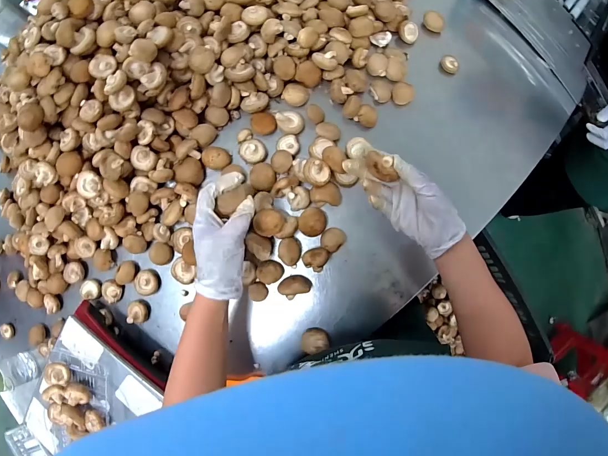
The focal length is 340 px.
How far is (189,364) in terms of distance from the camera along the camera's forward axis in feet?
1.205

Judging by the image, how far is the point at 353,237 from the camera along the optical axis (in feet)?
1.737

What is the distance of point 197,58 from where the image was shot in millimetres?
451

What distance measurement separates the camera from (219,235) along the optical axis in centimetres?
38.8

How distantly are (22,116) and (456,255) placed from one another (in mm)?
635

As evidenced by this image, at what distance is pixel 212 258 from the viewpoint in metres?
0.380

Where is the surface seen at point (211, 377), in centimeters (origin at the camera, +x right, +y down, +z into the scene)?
(-10.9, 18.3, 37.7)

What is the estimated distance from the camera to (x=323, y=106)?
544 mm

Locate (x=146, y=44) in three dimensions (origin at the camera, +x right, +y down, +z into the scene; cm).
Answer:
(-20.3, -26.8, 39.4)

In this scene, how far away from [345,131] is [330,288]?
255 mm

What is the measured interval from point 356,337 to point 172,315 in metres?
0.308

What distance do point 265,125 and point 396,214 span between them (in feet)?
0.822

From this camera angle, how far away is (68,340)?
0.414 meters

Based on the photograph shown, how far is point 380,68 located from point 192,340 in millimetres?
504

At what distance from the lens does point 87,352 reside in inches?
16.17

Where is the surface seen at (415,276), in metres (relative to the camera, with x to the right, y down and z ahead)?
(0.203, 0.081, 0.588)

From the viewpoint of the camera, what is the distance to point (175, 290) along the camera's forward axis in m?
0.524

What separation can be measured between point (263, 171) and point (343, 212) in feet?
0.453
